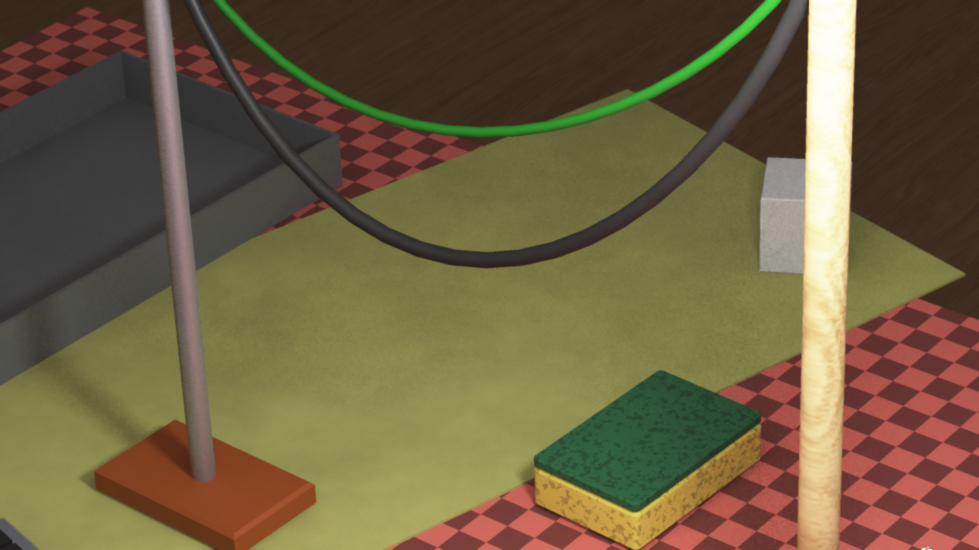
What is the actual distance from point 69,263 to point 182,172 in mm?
321

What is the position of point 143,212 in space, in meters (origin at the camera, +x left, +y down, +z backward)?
(0.205, -0.037, -1.790)

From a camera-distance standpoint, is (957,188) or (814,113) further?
(957,188)

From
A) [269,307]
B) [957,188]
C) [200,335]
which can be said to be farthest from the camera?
[957,188]

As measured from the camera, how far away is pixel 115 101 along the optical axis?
1910 mm

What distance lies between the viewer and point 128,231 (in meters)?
1.772

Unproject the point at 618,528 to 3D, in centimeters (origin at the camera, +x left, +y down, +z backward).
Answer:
(-6.4, 12.5, -148.9)

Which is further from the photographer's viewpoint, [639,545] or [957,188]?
[957,188]

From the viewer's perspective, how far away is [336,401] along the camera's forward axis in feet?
5.296

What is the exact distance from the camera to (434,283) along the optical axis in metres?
1.714

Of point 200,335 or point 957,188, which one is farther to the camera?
point 957,188

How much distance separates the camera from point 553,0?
357.2cm

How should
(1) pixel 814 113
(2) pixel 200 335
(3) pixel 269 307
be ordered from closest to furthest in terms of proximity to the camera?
(1) pixel 814 113 < (2) pixel 200 335 < (3) pixel 269 307

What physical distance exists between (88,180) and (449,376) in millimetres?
315

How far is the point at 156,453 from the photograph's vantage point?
5.089 feet

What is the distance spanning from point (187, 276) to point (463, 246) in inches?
12.32

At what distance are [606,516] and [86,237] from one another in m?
0.426

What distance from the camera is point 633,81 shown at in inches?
133.38

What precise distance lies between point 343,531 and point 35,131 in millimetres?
461

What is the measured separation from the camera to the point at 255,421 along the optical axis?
160.0 cm

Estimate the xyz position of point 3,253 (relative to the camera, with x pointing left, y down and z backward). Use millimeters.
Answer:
(282, -13, -1755)

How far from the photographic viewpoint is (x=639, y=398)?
1.553m

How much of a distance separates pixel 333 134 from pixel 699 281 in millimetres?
246
